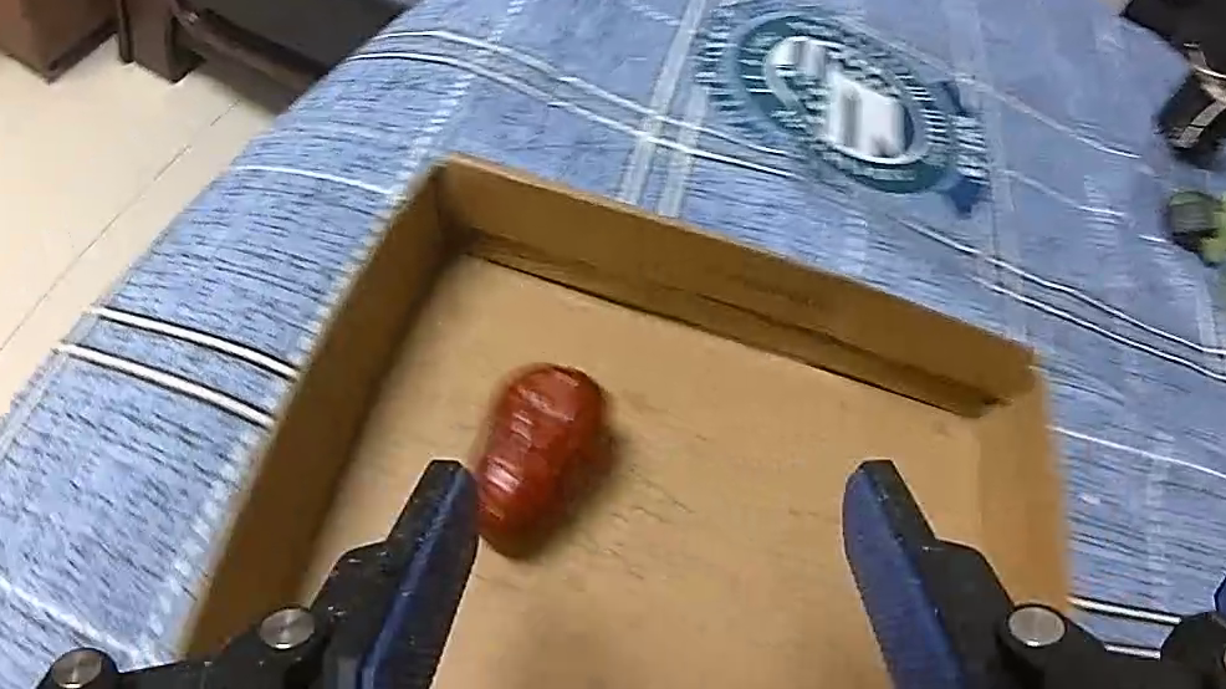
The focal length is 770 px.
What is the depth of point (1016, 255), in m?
0.324
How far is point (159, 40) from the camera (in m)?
1.120
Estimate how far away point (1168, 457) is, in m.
0.276
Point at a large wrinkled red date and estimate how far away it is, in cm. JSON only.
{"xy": [545, 423], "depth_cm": 18.1}
